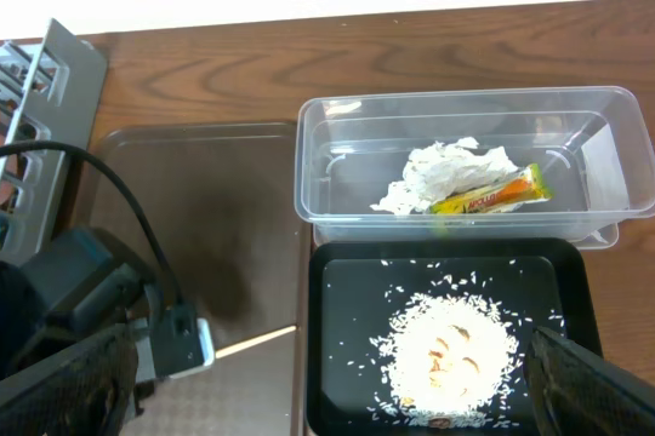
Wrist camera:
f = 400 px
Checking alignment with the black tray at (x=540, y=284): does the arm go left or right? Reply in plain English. I'm going with right.
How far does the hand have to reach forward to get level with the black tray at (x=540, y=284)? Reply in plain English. About 27.2 cm along the axis.
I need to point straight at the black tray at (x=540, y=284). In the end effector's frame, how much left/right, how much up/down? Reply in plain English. You'd move 22.3 cm to the right and 16.3 cm down.
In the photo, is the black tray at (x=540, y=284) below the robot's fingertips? No.
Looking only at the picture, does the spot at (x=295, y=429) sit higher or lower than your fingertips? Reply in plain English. In the picture, the spot at (x=295, y=429) appears lower than the fingertips.
